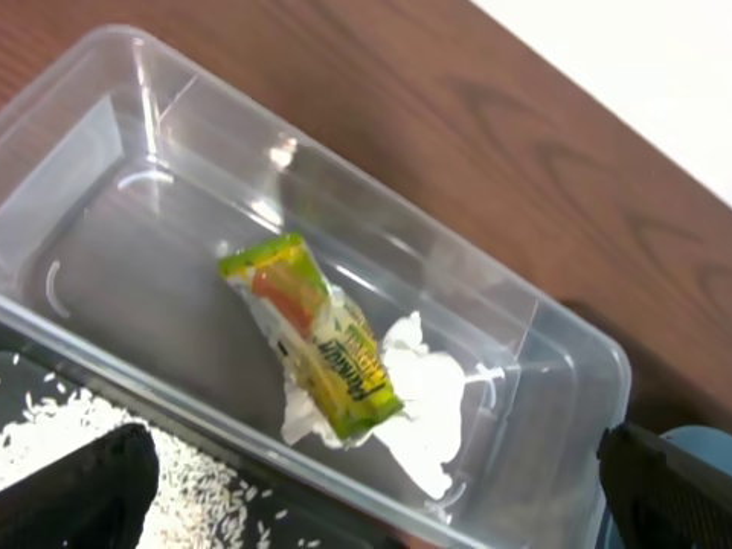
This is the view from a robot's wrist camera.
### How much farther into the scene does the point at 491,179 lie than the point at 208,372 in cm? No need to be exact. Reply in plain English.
The point at 491,179 sits 12 cm further back.

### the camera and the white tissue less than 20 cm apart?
No

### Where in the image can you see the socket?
I can't see the socket here.

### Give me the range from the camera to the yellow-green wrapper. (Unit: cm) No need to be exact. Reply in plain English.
Depth: 28 cm.

